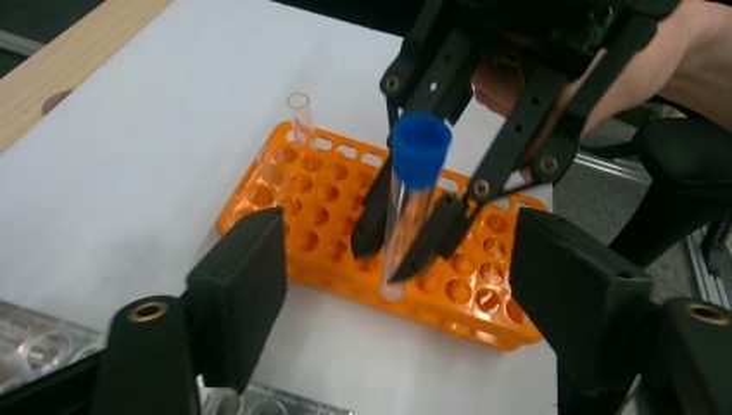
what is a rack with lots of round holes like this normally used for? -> it's used for holding test tubes upright.
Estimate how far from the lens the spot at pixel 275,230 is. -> roughly 8.9 centimetres
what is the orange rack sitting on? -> the orange rack is sitting on a white surface.
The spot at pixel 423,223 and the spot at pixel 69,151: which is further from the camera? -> the spot at pixel 69,151
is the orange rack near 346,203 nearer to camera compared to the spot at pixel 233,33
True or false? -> true
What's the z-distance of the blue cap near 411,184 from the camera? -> roughly 11.2 centimetres
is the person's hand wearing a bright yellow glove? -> no, the skin is bare
